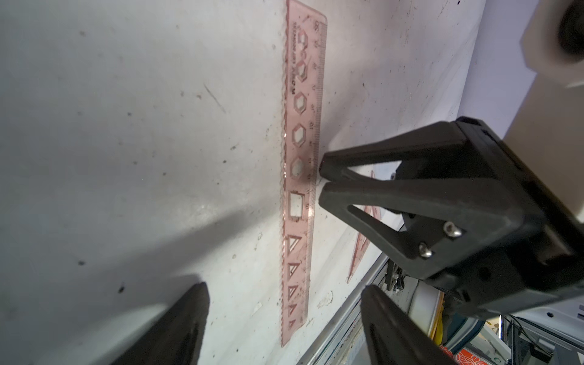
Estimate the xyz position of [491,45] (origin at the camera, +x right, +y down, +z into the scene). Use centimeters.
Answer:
(48.1, -29.5, 48.0)

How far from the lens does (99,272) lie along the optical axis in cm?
6.7

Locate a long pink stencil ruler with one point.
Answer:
(300, 177)

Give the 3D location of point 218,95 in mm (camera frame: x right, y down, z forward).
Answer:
(-27, -31, 81)

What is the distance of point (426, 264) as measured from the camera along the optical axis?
11.6 cm

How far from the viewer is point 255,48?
0.087 m

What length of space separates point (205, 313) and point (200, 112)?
0.269ft

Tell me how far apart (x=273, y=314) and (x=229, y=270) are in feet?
0.204

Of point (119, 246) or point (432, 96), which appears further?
point (432, 96)

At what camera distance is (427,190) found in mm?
98

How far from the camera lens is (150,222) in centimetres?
7.4

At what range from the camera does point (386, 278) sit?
0.373 m

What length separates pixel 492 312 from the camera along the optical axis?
10.2 cm

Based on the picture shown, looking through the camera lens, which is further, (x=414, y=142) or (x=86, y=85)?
(x=414, y=142)

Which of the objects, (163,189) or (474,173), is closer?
(163,189)

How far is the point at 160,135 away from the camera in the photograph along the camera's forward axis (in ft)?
0.230

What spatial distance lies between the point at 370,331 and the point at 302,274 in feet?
0.239

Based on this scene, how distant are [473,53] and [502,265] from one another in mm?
638
